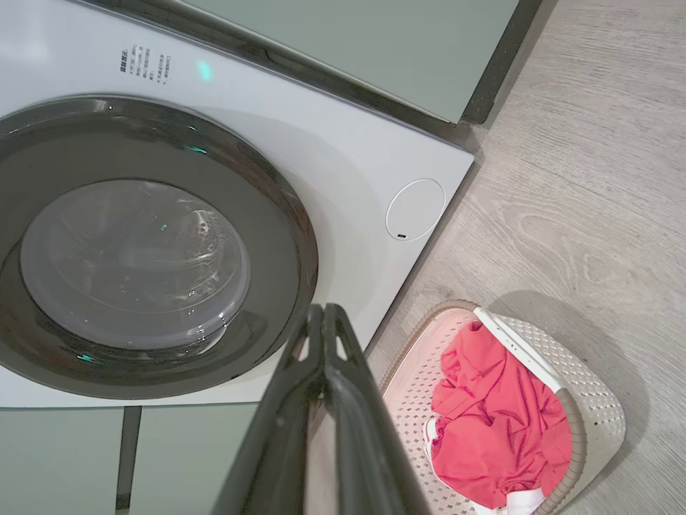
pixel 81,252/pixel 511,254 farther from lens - Pixel 511,254
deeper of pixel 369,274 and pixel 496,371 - Pixel 369,274
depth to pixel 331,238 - 570 mm
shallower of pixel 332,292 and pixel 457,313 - Pixel 457,313
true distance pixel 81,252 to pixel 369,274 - 456 mm
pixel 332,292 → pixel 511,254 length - 295 mm
